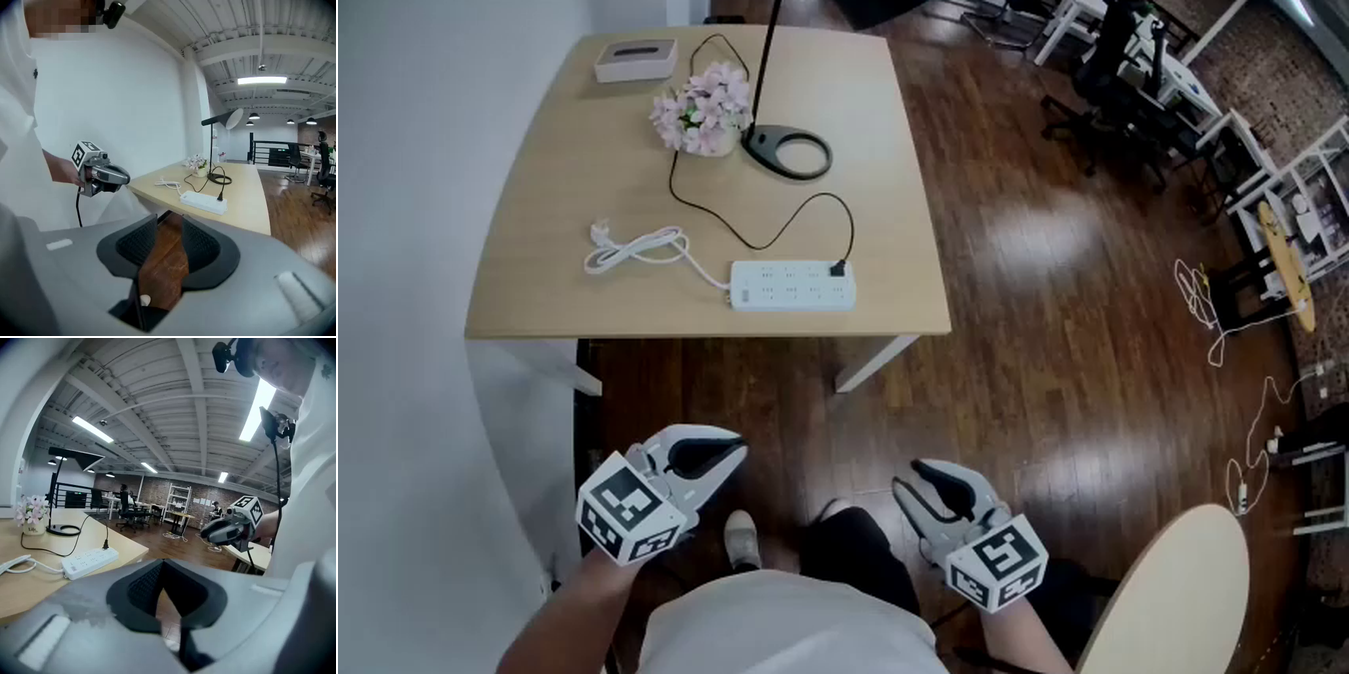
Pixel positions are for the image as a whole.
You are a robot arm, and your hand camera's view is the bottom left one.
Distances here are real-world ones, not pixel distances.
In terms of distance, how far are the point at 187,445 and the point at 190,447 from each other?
112 mm

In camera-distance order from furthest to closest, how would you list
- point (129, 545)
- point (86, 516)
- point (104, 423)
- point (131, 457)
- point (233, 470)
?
point (131, 457) > point (233, 470) > point (104, 423) > point (86, 516) > point (129, 545)

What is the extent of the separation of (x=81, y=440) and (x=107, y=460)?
1636mm

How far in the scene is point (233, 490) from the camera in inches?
160.16

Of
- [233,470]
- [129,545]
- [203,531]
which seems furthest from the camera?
[233,470]

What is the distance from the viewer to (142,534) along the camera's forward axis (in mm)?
2563

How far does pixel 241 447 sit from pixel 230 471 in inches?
60.31

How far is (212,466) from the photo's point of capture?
3.636 m

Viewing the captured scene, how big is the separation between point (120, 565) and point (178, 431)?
9.822 ft

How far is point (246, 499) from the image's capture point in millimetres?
271

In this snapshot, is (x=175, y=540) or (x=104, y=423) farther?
(x=175, y=540)

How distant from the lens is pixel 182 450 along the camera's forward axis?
3.158m

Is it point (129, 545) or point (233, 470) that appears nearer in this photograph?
point (129, 545)

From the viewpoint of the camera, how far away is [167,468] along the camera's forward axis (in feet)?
13.759

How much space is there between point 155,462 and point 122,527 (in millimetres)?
2960

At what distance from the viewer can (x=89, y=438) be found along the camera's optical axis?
252.9cm

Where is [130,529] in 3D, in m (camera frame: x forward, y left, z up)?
(2.635, 1.061, -0.682)

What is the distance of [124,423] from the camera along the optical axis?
176.3 centimetres

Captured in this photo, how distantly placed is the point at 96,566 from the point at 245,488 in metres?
5.270

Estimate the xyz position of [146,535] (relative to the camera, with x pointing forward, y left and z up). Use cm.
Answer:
(254.1, 58.1, -80.3)

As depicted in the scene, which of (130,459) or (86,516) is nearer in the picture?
(86,516)

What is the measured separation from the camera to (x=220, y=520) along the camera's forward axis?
0.299m

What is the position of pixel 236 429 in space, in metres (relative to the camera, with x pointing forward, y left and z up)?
(1.650, -1.524, 1.644)
